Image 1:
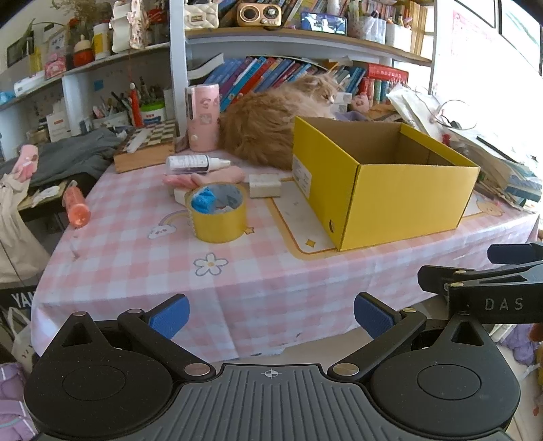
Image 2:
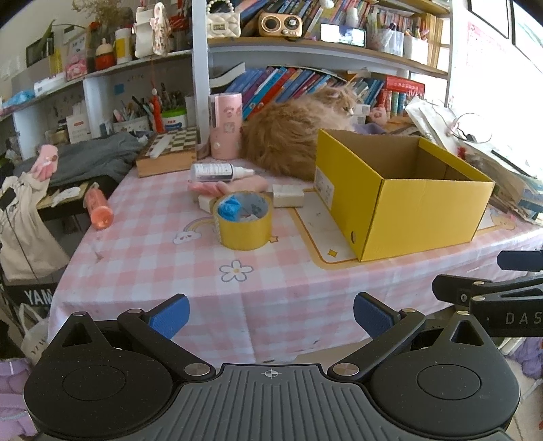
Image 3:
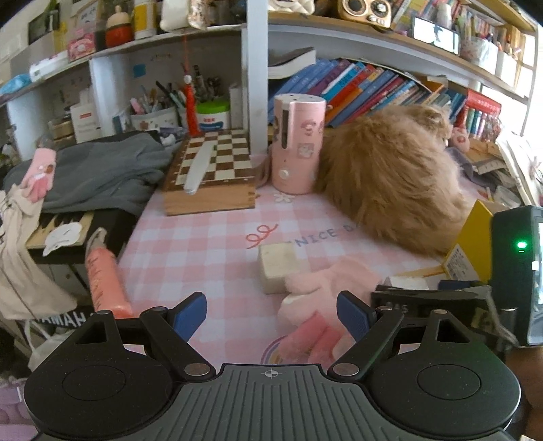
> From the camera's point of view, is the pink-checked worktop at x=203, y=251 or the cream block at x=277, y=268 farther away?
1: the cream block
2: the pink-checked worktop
2
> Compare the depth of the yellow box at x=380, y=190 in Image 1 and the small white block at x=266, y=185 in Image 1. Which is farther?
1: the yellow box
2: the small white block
2
